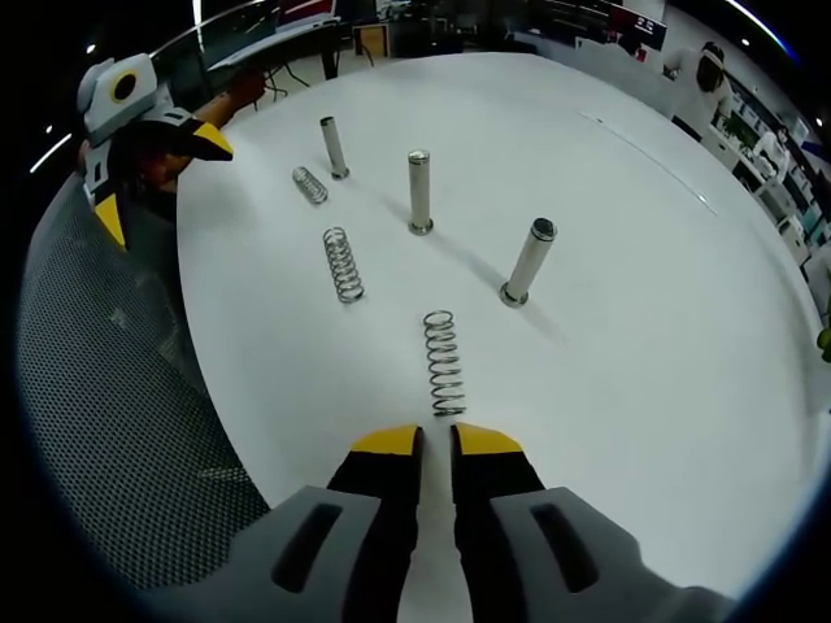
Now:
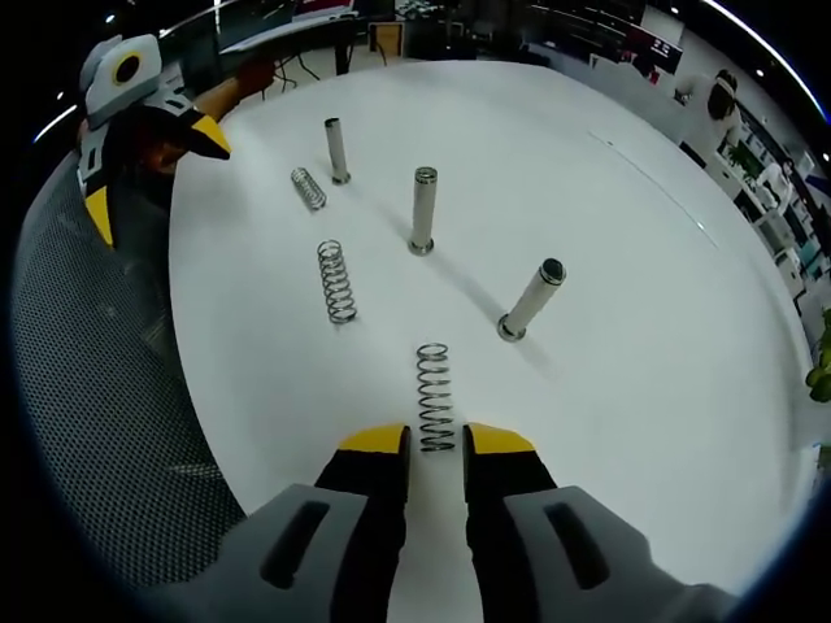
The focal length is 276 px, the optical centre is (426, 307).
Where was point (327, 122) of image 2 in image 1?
[323, 121]
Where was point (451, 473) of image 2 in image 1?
hidden
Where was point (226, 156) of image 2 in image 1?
[229, 157]
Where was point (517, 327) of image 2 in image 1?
[519, 293]
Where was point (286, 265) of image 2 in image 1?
[293, 256]
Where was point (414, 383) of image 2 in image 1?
[422, 351]
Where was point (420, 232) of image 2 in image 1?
[418, 213]
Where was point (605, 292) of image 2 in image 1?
[603, 258]
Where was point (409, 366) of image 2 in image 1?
[417, 336]
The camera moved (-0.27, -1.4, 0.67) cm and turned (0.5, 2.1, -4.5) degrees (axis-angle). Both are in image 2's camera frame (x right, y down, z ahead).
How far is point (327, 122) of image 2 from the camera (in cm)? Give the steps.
In image 1: (323, 121)
Lens distortion: too large to triangulate
Depth ~ 15.9 cm
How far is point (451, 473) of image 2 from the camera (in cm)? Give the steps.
In image 1: hidden, so can't triangulate
Depth ~ 11.3 cm
